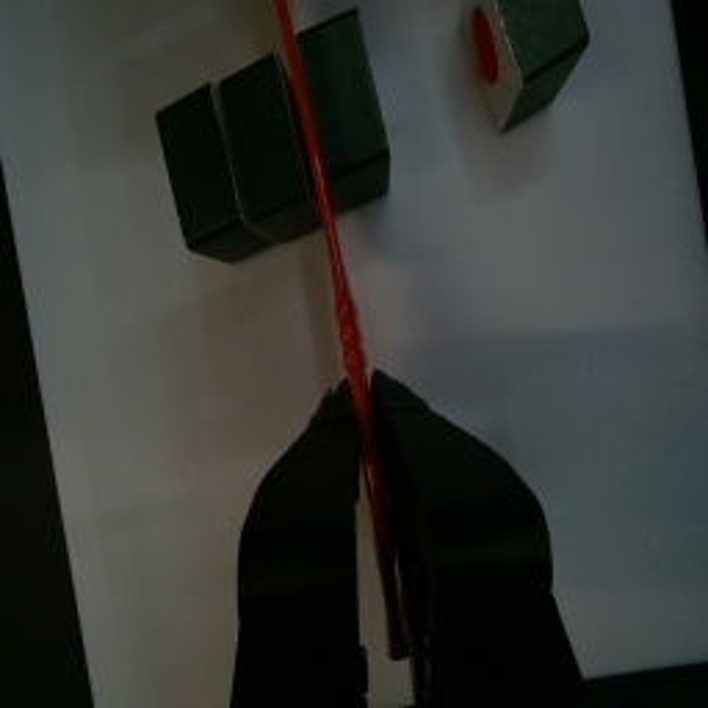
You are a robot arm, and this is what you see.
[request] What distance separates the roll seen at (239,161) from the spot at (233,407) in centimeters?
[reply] Approx. 8.1 centimeters.
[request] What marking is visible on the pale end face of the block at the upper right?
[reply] It bears a round red spot.
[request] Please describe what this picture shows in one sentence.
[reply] A black gripper holds a thin red stick over a pale surface on which several dark green blocks resembling sushi rolls are placed.
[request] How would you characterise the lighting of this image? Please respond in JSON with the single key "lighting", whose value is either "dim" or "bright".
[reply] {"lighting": "dim"}
